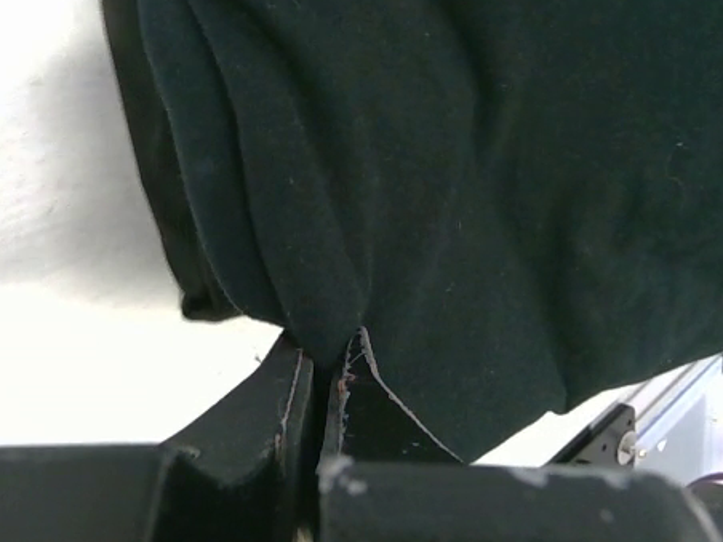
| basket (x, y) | Not in this picture. |
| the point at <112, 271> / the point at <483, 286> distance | 13.3 cm. |
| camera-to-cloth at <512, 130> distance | 20.9 cm. |
